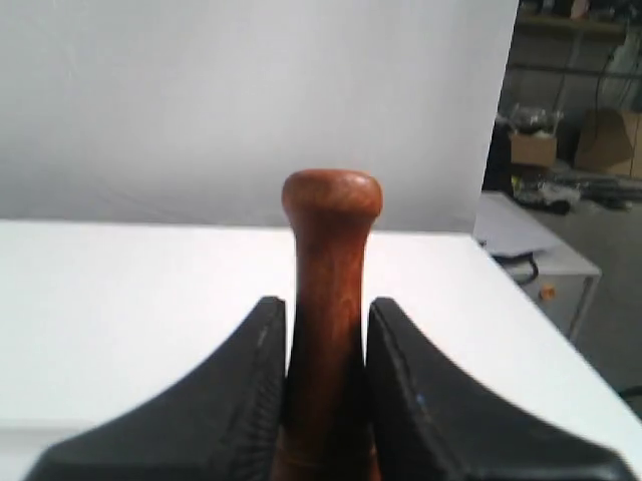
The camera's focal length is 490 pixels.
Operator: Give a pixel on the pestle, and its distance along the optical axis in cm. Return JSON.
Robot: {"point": [331, 206], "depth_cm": 11}
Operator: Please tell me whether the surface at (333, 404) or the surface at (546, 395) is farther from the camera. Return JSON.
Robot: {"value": "surface at (546, 395)"}
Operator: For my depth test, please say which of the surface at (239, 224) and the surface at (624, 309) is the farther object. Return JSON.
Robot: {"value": "surface at (624, 309)"}
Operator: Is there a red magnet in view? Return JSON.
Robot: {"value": false}
